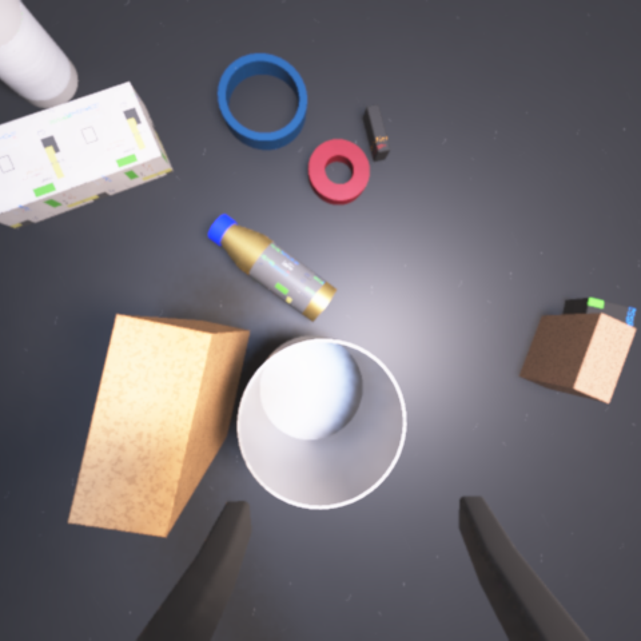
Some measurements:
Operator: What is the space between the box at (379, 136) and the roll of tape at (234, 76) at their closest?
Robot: 6.3 centimeters.
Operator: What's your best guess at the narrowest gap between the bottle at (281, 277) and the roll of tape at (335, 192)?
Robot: 7.3 centimeters.
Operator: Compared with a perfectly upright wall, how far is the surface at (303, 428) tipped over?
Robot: 90 deg.
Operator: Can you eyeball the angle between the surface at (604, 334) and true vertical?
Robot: 90 deg.
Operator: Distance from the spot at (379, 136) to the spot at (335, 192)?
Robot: 7.6 centimeters.
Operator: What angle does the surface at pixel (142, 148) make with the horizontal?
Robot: 0 deg.
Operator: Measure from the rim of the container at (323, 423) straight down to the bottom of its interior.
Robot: 17.2 centimeters.
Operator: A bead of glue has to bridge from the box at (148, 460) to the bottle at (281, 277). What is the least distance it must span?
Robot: 4.7 centimeters.
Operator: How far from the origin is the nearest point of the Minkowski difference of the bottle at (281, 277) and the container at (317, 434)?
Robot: 1.4 centimeters.
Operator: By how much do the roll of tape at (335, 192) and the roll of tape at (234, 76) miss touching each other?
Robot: 2.9 centimeters.
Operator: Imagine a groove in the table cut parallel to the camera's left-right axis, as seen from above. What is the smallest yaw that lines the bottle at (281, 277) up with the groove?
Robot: 36 deg.
